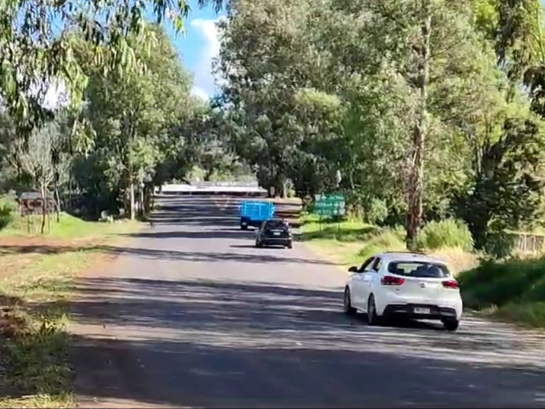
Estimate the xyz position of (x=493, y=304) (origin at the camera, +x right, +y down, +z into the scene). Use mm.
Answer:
(5807, 2622, 29234)

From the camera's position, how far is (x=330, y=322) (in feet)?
76.0

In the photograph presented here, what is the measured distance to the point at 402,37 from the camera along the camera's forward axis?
1657 inches

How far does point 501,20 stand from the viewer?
26391 millimetres

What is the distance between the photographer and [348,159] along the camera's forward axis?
63281mm

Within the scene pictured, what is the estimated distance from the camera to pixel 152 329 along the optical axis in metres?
21.2

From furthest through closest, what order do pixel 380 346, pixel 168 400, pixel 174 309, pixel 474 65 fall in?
1. pixel 474 65
2. pixel 174 309
3. pixel 380 346
4. pixel 168 400

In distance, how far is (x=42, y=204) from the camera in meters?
65.1

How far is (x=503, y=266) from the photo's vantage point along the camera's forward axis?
1249 inches

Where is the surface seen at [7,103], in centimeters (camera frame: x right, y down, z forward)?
(-390, -148, 1634)

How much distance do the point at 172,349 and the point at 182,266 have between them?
74.9ft

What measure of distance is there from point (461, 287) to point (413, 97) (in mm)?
12065

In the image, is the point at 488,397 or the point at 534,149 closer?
the point at 488,397

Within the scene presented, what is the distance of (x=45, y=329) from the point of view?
20.1 metres

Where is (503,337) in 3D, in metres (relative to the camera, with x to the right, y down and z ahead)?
(4.60, 2.64, 22.20)

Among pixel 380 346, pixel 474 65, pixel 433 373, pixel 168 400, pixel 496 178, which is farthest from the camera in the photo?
pixel 496 178

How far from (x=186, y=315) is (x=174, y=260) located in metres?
20.4

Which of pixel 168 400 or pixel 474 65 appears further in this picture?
pixel 474 65

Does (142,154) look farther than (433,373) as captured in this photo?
Yes

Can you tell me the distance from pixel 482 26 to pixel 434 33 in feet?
14.3

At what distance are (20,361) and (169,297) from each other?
11.9 metres

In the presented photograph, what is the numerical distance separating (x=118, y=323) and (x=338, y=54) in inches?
1043

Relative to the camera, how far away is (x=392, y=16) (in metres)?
42.1
